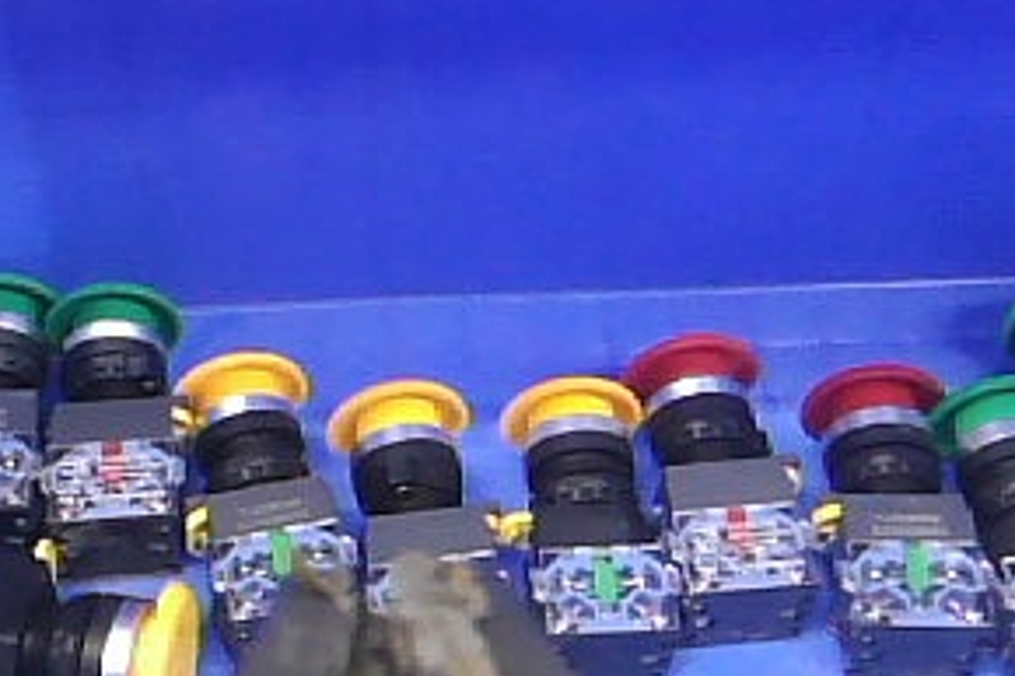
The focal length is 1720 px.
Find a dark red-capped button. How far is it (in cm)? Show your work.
Pixel: (880, 383)
Opposite edges: (803, 412), (932, 378)
Apparent span = √((932 - 803)² + (412 - 378)²) = 133 px
Real span ≈ 3.4 cm
Distance = focal length × real span / apparent span = 1720 × 3.4 / 133 = 44.0 cm
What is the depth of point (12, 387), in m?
0.459
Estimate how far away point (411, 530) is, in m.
0.428
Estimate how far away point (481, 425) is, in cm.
48.6
